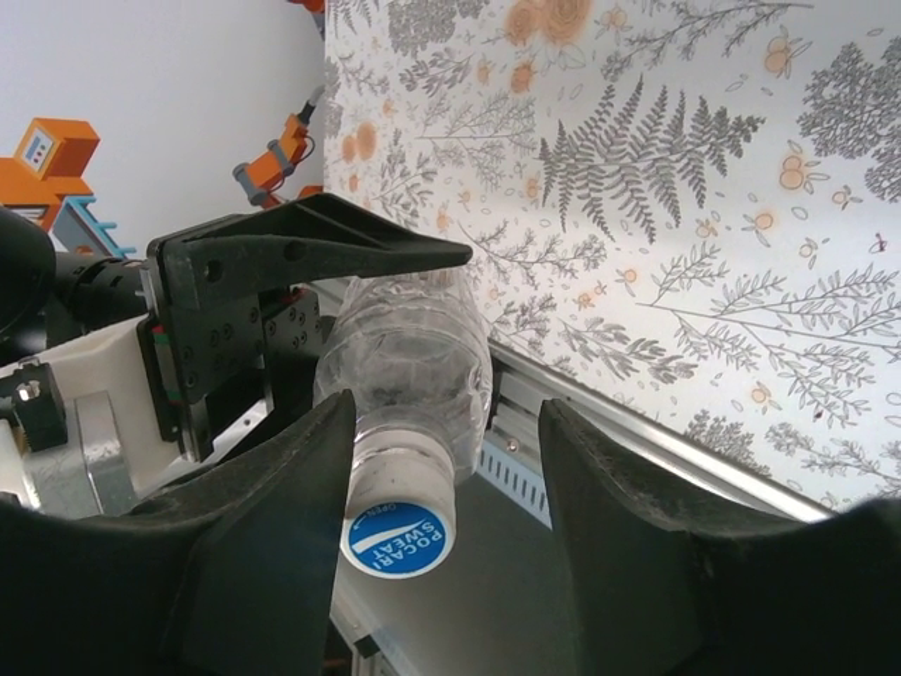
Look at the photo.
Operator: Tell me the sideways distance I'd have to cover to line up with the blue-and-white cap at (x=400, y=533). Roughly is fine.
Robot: left by 1 centimeter
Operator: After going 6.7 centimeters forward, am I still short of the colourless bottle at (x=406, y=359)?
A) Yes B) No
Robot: B
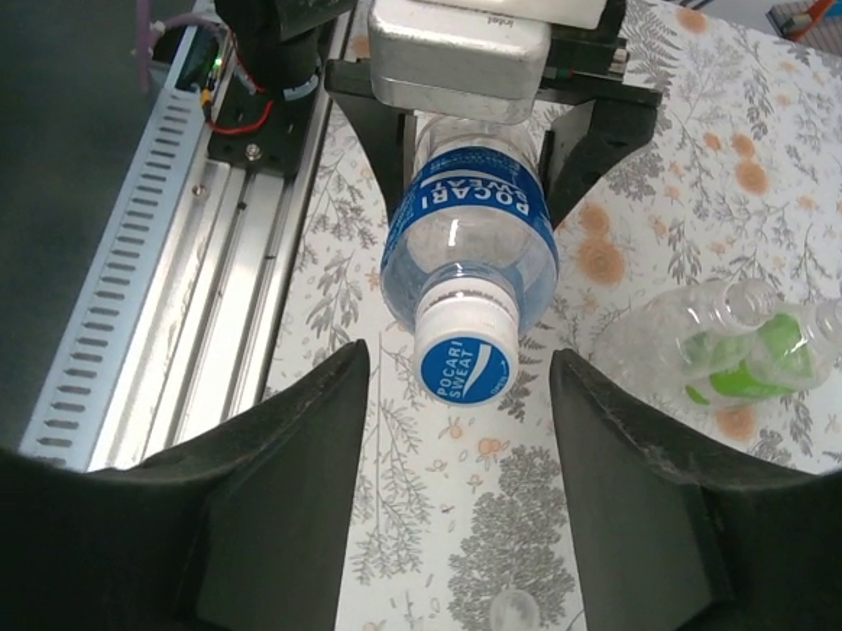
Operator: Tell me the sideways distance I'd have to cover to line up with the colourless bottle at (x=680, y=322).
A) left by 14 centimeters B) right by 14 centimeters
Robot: B
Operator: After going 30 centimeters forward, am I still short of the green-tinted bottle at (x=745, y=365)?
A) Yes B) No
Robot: B
